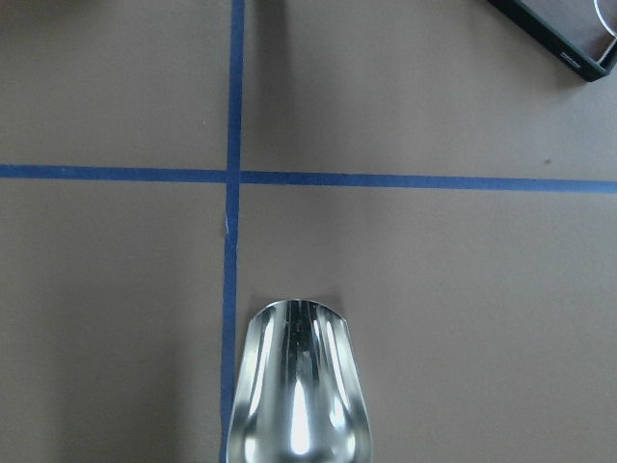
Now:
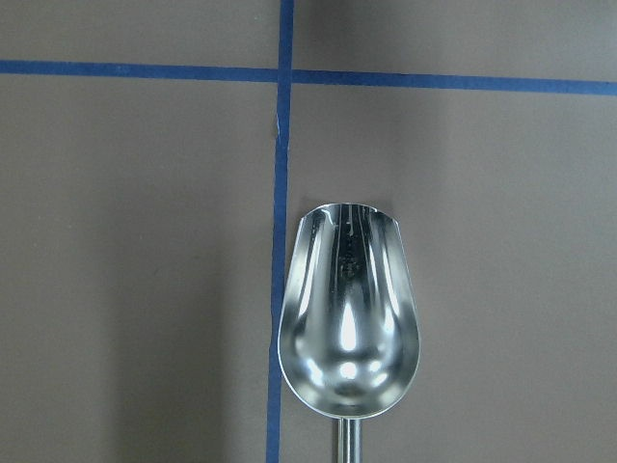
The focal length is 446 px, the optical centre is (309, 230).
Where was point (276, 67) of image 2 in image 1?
[224, 168]
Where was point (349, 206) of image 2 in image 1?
[298, 303]
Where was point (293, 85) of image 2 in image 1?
[241, 185]
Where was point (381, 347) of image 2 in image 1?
[335, 450]
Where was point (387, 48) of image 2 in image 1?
[331, 150]
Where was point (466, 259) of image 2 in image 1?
[414, 351]
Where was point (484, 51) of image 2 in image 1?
[421, 152]
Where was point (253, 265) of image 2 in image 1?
[201, 367]
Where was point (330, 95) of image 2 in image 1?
[277, 195]
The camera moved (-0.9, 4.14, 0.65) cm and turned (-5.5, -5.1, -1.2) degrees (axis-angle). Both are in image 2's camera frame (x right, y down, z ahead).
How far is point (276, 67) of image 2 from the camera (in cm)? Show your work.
Match in image 1: (224, 168)
Lens distortion: small
Without the rotation = (224, 168) rotated by (5.5, 5.1, 1.2) degrees = (265, 123)
Disparity in y = 123 - 67 = 56 px
Pixels from centre = 123 - 230 = -107 px
Depth = (focal length · move down - pixels from centre · move ahead) / disparity = (446 · 4.14 - (-107) · 0.65) / 56 = (1846.44 - (-69.55)) / 56 = 1915.99 / 56 = 34.2 cm
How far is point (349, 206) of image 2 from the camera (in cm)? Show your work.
Match in image 1: (298, 303)
Lens distortion: small
Without the rotation = (298, 303) rotated by (5.5, 5.1, 1.2) degrees = (337, 260)
Disparity in y = 260 - 206 = 54 px
Pixels from centre = 260 - 230 = 30 px
Depth = (focal length · move down - pixels from centre · move ahead) / disparity = (446 · 4.14 - 30 · 0.65) / 54 = (1846.44 - 19.5) / 54 = 1826.94 / 54 = 33.8 cm
